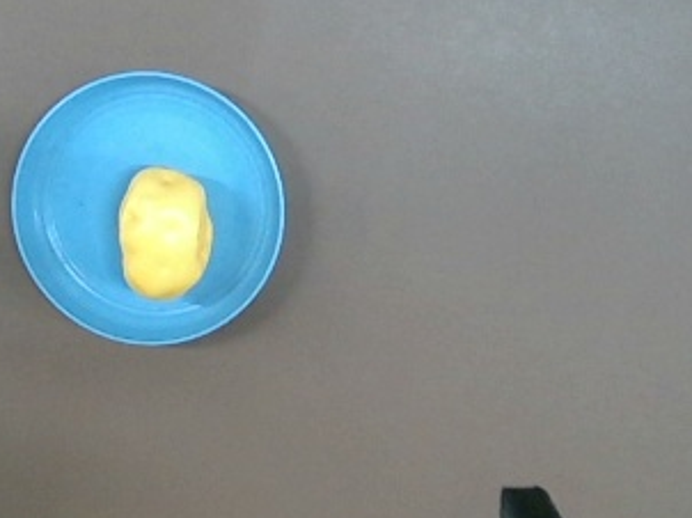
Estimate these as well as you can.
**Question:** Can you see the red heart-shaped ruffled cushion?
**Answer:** no

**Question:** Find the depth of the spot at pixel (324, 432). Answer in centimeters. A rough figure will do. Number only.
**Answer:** 69

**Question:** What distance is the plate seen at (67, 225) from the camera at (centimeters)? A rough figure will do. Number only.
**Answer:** 65

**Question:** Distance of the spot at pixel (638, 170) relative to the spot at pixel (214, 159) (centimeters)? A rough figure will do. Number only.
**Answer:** 30

